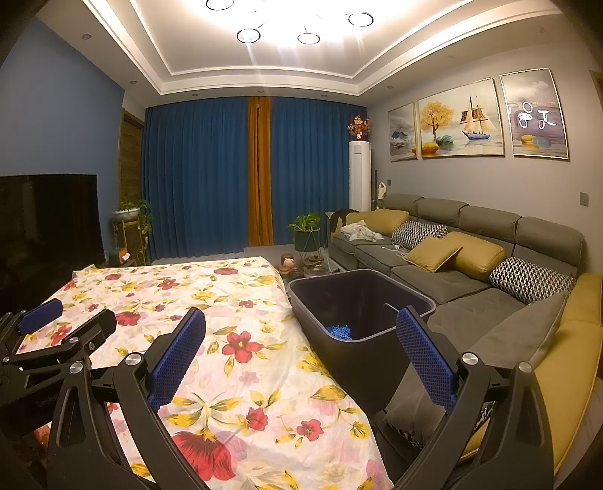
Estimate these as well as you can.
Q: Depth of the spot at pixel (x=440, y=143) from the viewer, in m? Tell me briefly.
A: Looks like 2.11 m.
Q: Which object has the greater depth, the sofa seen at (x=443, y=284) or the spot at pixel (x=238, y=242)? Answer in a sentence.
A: The spot at pixel (x=238, y=242) lies farther out.
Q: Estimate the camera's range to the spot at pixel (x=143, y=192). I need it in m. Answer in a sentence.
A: I'd say 2.89 m.
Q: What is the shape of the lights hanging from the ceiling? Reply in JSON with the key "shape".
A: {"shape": "ring"}
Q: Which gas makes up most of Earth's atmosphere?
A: Nitrogen
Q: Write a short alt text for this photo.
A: A living room with a long sofa, blue curtains and a flower-patterned cloth, seen between dark gripper arms.
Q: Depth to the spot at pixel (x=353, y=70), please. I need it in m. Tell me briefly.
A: Close to 2.50 m.
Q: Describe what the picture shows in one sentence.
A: A robot's gripper arms reach into a living room with a floral cloth spread in front, a dark open bin beside it, a grey and yellow sofa on the right and blue curtains at the back.
